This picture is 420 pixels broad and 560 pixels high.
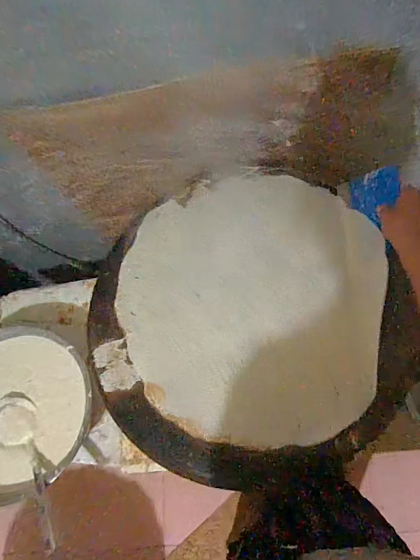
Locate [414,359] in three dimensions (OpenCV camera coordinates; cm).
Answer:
(28.9, 11.5, 43.6)

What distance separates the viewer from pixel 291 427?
0.474 metres

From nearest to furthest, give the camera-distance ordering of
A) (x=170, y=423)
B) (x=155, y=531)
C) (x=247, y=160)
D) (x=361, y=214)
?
1. (x=170, y=423)
2. (x=361, y=214)
3. (x=247, y=160)
4. (x=155, y=531)

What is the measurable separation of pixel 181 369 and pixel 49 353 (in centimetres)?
45.2

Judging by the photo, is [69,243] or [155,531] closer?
[69,243]

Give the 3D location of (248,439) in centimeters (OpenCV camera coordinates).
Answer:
(5.6, 24.4, 47.8)

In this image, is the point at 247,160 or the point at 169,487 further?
the point at 169,487

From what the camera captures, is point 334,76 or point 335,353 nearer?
point 335,353

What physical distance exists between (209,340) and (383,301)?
27.2cm

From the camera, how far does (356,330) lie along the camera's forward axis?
1.568 ft

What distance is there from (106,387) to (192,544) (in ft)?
3.277

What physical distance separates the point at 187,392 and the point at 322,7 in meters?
0.618

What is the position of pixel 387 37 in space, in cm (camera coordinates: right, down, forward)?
(27.6, -36.2, 55.0)

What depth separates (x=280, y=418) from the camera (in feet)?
1.583

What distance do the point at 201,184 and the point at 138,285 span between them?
22.7 centimetres

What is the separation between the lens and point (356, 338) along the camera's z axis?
47.6 cm

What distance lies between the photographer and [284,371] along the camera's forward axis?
503 millimetres

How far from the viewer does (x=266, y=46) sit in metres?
0.589

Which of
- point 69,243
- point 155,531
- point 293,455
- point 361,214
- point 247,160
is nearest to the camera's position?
point 293,455

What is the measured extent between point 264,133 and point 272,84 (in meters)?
0.074

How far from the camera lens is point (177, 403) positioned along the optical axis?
51.4 cm

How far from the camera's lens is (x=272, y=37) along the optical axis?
58.2 cm

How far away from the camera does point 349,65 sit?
1.918 ft
